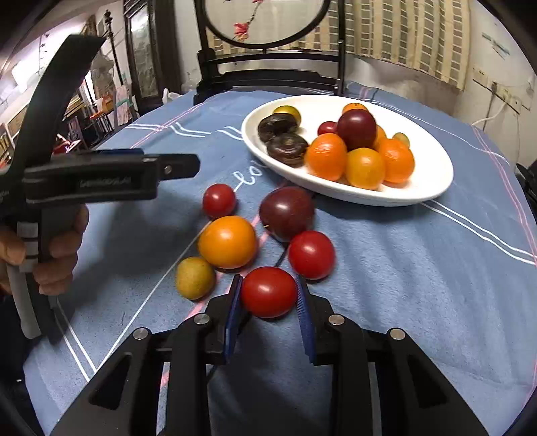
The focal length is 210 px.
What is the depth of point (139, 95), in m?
1.285
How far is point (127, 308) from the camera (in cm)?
12.1
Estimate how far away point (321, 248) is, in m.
0.119
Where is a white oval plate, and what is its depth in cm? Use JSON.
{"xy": [433, 168], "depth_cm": 17.6}
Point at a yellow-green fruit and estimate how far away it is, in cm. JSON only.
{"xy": [194, 278], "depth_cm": 11.8}
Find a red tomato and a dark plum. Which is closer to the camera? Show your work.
Red tomato: at (269, 291), depth ≈ 10.4 cm
Dark plum: at (287, 213), depth ≈ 12.9 cm
Comparison: 10.4 < 12.9
Closer: red tomato
